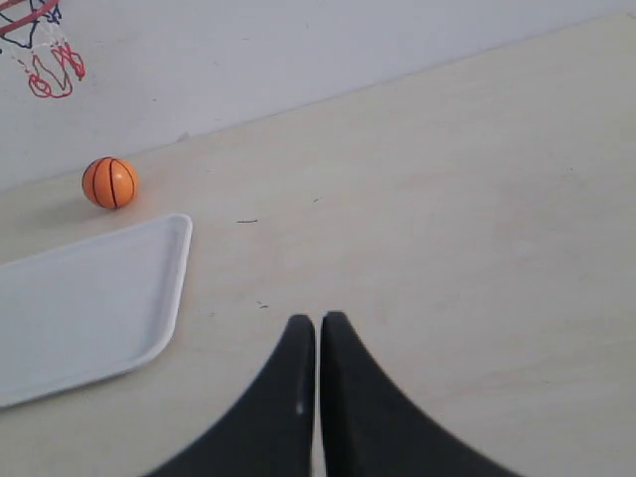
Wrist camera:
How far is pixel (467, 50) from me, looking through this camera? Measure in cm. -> Roughly 63.6 centimetres from the viewpoint.
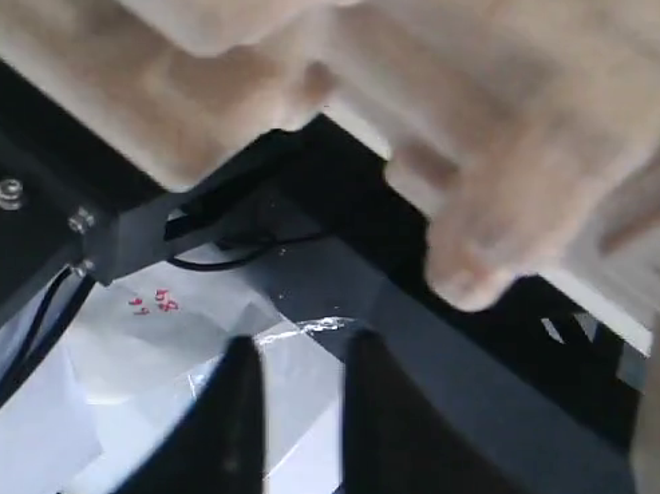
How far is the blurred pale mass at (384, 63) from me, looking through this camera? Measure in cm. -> Roughly 11.4 centimetres from the viewpoint.
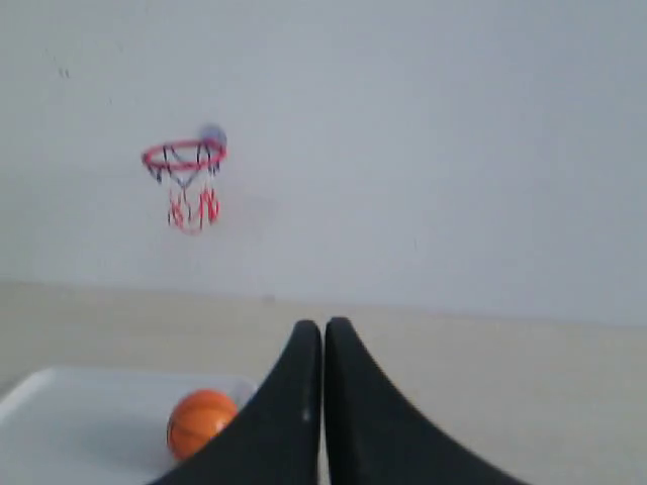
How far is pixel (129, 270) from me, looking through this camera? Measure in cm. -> Roughly 77.6 centimetres from the viewpoint.
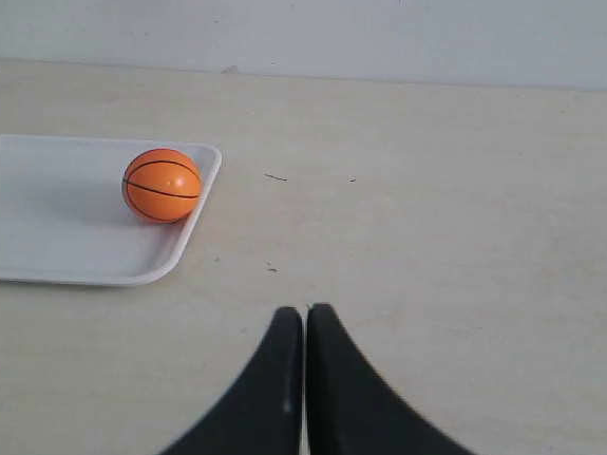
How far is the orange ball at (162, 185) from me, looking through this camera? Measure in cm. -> Roughly 39.1 centimetres from the viewpoint.
